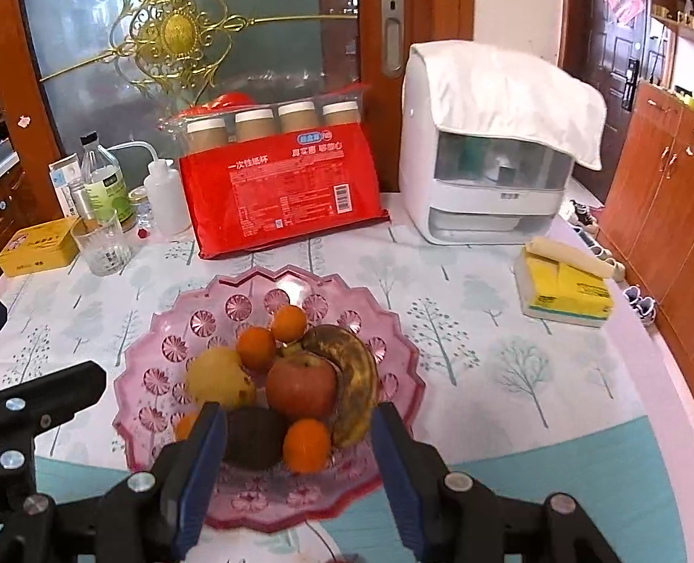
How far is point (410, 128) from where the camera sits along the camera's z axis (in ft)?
1.639

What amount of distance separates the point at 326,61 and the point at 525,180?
37.5 centimetres

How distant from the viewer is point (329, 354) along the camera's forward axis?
0.343m

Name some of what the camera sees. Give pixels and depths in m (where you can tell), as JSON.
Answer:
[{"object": "yellow pear", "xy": [216, 378], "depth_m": 0.297}, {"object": "red apple", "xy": [300, 386], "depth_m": 0.307}, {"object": "dark avocado", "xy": [254, 435], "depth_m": 0.259}, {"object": "browned banana", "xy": [357, 375], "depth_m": 0.312}, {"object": "tablecloth", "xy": [478, 357], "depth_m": 0.403}, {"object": "pink glass fruit plate", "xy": [152, 381]}]

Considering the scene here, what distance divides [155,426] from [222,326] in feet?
0.442

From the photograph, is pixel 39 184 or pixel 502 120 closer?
pixel 502 120

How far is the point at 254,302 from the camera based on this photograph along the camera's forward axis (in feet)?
1.300

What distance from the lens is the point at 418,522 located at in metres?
0.067

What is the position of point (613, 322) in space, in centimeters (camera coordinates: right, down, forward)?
(40.2, 4.9, 44.5)

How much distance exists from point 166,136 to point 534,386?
2.331 feet

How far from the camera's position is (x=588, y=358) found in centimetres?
39.8

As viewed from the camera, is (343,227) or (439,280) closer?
(439,280)

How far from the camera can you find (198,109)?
0.460 meters

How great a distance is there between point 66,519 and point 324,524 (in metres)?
0.268

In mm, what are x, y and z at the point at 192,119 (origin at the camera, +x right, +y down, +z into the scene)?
(-201, -226, 437)

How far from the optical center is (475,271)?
1.685 ft

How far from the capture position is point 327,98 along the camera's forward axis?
19.65 inches

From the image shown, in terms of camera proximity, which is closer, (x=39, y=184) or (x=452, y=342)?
(x=452, y=342)
